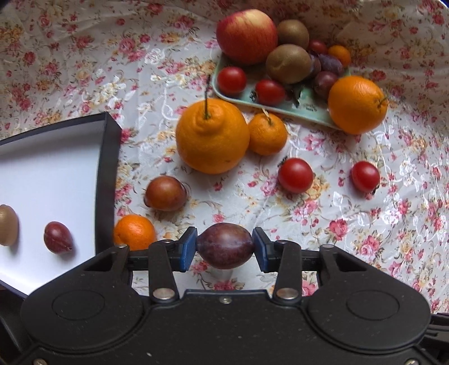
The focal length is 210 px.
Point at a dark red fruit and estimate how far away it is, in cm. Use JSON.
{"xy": [225, 246], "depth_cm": 12.4}
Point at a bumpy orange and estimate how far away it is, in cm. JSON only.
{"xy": [212, 145], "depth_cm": 16.0}
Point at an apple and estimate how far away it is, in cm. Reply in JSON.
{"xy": [247, 34], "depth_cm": 18.4}
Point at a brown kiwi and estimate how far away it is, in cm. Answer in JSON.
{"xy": [289, 62], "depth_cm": 18.3}
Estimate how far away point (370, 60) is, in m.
0.23
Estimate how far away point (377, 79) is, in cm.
23.9
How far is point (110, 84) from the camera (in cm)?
24.0
